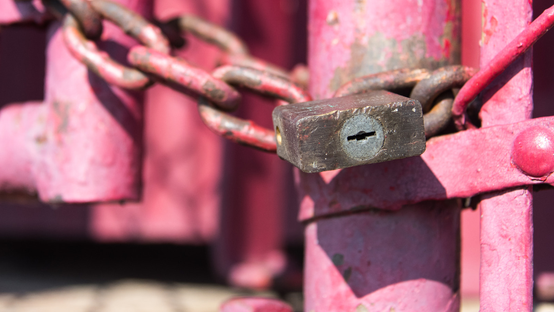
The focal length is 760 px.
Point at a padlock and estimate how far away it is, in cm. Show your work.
Location: (349, 130)
Endpoints: (277, 137), (422, 125)
Size in the image = sqrt((422 - 277)**2 + (137 - 125)**2) = 145 px
True size ~ 5.3 cm
Distance = focal length * true size / size in the image = 760 * 5.3 / 145 = 27.8 cm
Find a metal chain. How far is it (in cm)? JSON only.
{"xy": [177, 68], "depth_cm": 31.7}
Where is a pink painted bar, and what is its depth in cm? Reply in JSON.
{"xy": [444, 170], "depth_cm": 30.5}
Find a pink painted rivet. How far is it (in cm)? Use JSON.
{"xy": [536, 151], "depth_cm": 28.6}
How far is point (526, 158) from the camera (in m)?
0.288
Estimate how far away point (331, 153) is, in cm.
27.7
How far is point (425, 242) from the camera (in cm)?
31.5
